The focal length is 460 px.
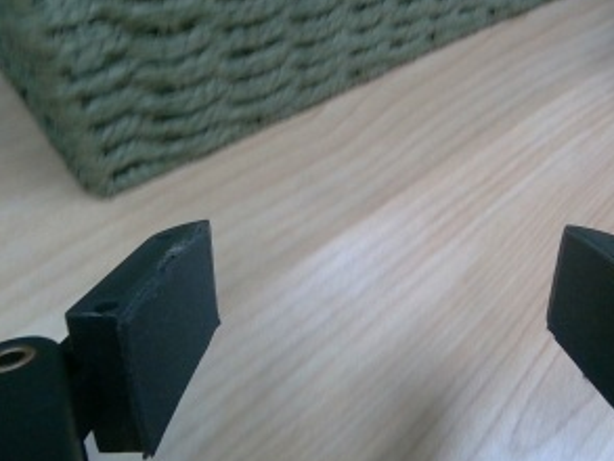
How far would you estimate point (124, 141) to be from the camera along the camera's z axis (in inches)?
5.46

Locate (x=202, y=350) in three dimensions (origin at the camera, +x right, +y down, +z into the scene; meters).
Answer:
(-0.020, 0.023, 0.088)

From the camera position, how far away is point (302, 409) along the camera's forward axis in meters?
0.116

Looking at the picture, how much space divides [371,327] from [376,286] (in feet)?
0.047

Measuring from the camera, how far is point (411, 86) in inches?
7.97

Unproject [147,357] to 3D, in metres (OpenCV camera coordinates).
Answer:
(-0.024, 0.019, 0.070)

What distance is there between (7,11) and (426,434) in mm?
144

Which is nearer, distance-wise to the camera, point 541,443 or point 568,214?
point 541,443

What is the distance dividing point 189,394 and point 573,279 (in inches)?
3.68

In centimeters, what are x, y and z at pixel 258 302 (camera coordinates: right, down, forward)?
(-1.4, 2.1, 13.3)

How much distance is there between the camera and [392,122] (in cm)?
18.6

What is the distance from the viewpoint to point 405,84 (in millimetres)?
203

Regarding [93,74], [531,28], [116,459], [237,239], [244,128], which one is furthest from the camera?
[531,28]

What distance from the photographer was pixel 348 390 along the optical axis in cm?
11.9

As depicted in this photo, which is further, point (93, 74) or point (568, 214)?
point (568, 214)

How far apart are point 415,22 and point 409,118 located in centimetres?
4.3

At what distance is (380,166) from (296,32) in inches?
2.17

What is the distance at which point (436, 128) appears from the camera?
0.612ft

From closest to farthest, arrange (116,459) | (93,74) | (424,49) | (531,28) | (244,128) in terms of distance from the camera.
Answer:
(116,459) < (93,74) < (244,128) < (424,49) < (531,28)

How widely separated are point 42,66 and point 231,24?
0.051 metres

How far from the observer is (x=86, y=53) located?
0.114 metres

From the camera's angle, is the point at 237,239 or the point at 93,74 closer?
the point at 93,74

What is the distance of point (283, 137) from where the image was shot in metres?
0.176
